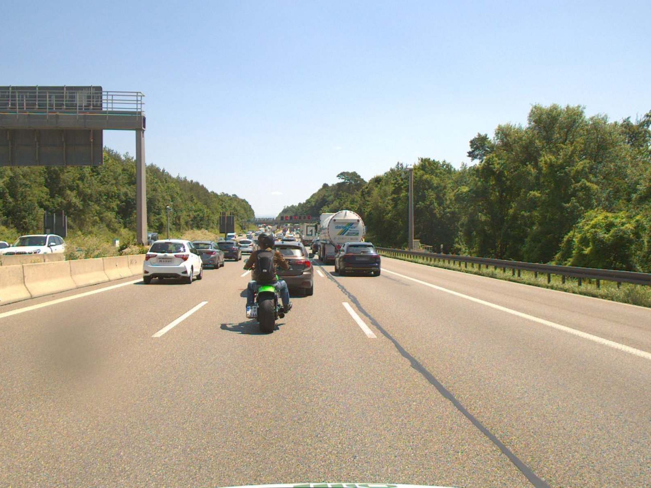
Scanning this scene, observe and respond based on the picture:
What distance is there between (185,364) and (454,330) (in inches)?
208

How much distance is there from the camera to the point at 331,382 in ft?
23.6

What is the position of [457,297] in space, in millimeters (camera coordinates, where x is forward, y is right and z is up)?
(18487, 3705, -1410)

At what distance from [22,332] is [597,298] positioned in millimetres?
14836

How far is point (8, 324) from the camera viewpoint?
11572 millimetres

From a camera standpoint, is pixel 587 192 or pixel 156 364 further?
pixel 587 192

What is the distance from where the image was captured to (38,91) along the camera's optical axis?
34.3 metres

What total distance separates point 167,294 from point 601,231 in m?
27.7

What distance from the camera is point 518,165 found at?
6284 centimetres

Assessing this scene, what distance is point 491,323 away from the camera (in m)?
12.5

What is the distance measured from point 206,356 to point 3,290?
28.9 ft

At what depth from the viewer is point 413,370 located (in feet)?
25.9

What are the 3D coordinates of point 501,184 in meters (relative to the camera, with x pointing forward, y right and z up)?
(62.67, 16.70, 5.42)

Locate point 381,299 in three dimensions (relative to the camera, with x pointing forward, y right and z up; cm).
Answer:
(1736, 147, -141)

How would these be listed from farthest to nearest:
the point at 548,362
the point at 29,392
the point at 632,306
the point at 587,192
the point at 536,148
the point at 536,148
the point at 587,192
the point at 632,306
the point at 548,362
the point at 29,392

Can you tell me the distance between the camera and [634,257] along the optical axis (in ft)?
136

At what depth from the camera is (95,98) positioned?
3451cm

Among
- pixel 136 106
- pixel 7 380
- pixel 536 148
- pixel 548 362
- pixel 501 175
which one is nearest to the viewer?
pixel 7 380

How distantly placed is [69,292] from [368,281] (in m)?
11.2

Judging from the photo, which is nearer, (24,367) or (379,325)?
(24,367)

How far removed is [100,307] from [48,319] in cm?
228

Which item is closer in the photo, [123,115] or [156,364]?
[156,364]

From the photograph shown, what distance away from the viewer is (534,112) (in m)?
56.4
